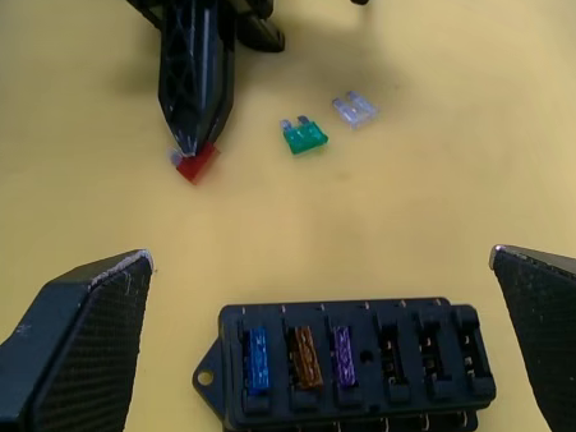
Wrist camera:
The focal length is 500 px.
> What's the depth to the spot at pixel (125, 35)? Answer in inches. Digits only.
9.5
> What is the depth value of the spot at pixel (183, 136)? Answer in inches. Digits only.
8.3
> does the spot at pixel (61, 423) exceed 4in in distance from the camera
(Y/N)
N
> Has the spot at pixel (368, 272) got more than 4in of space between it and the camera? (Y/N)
Y
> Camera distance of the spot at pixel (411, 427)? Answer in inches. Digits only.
6.9
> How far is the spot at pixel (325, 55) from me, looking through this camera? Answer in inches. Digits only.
10.5
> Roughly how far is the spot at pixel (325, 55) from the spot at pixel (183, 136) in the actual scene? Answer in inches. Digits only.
3.9
